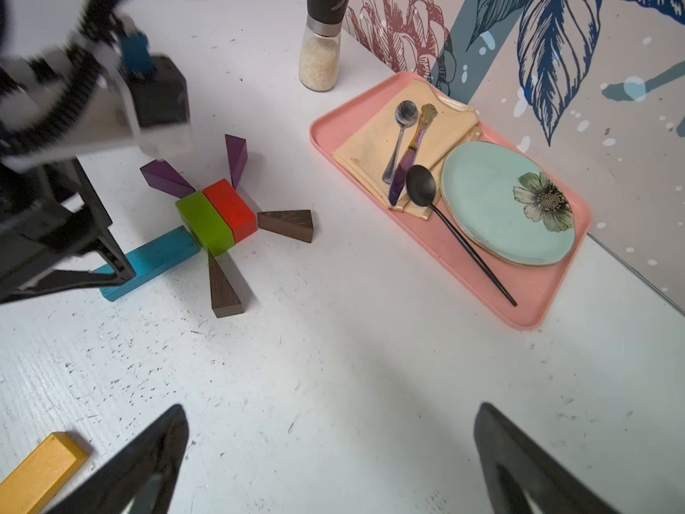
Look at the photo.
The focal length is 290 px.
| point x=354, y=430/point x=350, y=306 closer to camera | point x=354, y=430 |
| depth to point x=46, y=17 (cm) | 41.6 |
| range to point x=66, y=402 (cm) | 22.9 |
